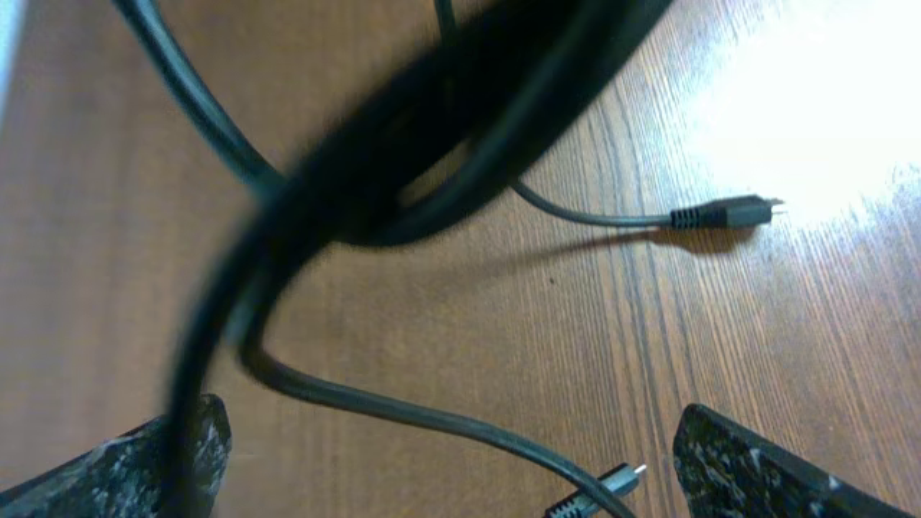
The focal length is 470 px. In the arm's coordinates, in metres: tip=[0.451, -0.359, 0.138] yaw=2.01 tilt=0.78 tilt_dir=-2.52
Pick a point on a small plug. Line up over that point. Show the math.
Small plug: pixel (743, 210)
Spot straight below the gripper: (509, 417)
Gap right in the picture ≈ 0.121 m
Gap up in the picture ≈ 0.100 m
Picture right, in the arm's axes = (cos(yaw), sin(yaw)) = (cos(2.01), sin(2.01)) = (-0.425, 0.905)
Picture up, in the arm's axes = (-sin(yaw), cos(yaw)) = (-0.905, -0.425)
Move = gap right × picture right + gap up × picture up = 0.121 × (-0.425, 0.905) + 0.100 × (-0.905, -0.425) = (-0.142, 0.067) m
Goal = tip + move = (0.451, -0.359) + (-0.142, 0.067) = (0.309, -0.292) m
Length of the move = √((-0.142)² + 0.067²) = 0.157 m
Lined up before moving (within 0.02 m)? 0.157 ≥ 0.02, so no
